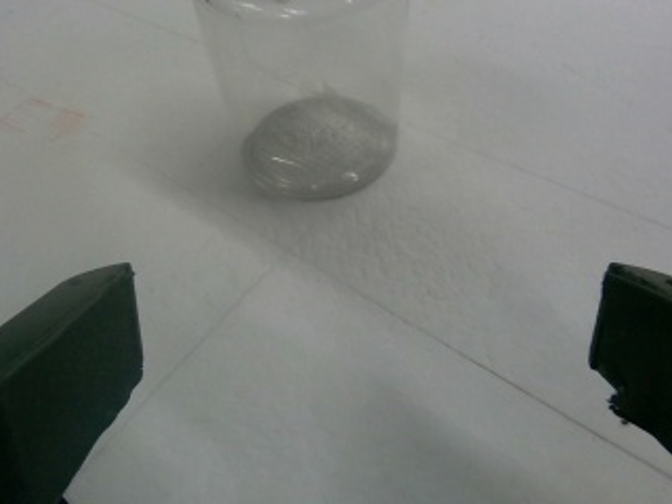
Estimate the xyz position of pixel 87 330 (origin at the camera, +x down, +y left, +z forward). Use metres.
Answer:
(0.013, 0.040, 0.071)

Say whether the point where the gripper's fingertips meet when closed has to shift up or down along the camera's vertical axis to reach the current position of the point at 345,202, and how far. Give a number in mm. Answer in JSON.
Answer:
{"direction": "up", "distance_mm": 30}

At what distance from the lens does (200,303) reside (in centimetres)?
17.2

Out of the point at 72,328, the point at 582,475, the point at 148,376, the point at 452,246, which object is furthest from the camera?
the point at 452,246

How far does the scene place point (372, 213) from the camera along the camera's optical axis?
193 millimetres

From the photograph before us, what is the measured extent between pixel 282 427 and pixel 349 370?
0.093 feet

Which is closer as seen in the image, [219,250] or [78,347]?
[78,347]

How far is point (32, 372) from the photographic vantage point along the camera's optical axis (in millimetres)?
59

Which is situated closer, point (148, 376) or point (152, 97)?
point (148, 376)

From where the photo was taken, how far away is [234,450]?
14.0cm

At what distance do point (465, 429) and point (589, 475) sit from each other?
0.036 meters

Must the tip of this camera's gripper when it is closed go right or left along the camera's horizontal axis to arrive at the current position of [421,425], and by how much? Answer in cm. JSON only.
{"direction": "right", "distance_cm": 2.1}

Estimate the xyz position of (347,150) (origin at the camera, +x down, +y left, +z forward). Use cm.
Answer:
(-4.8, -0.5, 21.4)

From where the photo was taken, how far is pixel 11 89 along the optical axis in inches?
10.47

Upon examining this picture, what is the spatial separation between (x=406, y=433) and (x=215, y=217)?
4.61 inches

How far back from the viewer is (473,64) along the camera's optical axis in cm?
25.4

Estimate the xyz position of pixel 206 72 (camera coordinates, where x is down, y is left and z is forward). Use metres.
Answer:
(-0.105, 0.076, 0.265)

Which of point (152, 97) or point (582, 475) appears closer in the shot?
point (582, 475)

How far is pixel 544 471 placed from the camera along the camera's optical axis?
0.438 ft

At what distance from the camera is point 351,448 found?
0.456ft

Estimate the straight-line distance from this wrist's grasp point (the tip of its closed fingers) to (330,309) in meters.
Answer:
0.057

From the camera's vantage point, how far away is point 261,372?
155 mm

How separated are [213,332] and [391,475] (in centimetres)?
7.7

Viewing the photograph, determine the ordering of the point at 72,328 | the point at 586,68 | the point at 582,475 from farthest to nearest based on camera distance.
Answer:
the point at 586,68 → the point at 582,475 → the point at 72,328

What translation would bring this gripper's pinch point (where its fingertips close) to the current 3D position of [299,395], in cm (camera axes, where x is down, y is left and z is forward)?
(3.9, 1.8, 3.7)

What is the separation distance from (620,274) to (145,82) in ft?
0.856

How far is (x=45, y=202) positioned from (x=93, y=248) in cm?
4.4
